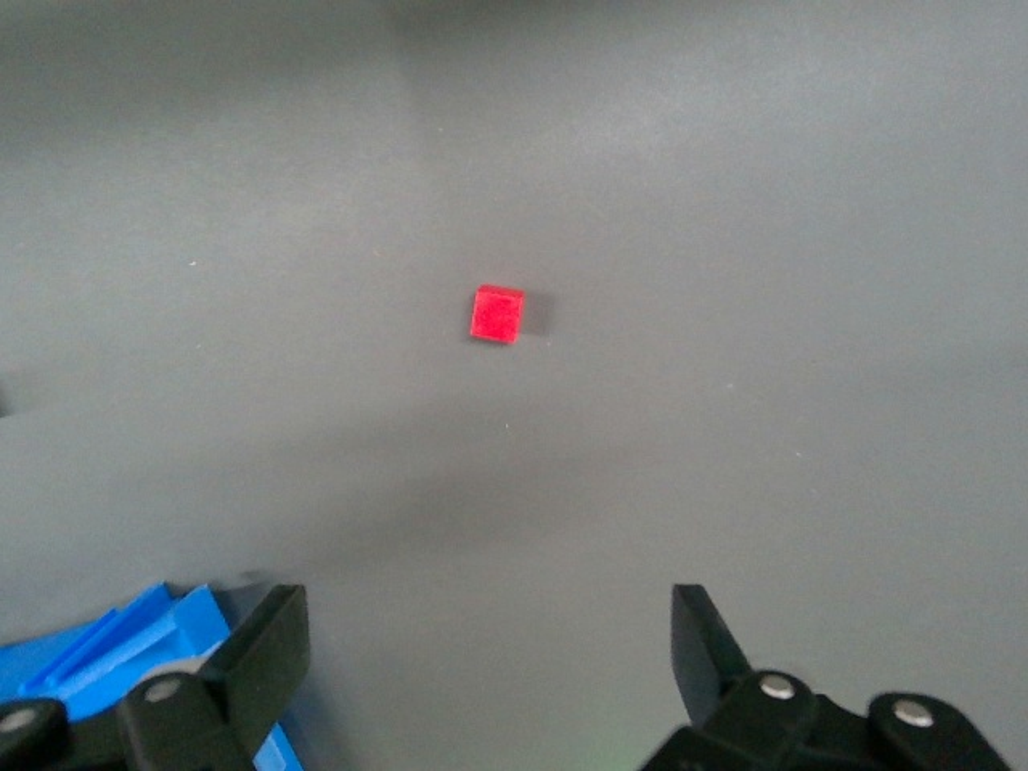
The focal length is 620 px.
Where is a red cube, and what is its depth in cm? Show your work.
Pixel: (498, 304)
Edge pixels: (492, 339), (501, 288)
Size in the image = √((501 − 492)² + (339 − 288)²) = 52 px
Physical size ≈ 4.0 cm
Distance = focal length × physical size ÷ size in the image = 620 × 4.0 ÷ 52 = 47.7 cm
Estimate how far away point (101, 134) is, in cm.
48.0
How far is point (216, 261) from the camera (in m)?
0.503
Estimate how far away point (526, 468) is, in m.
0.540
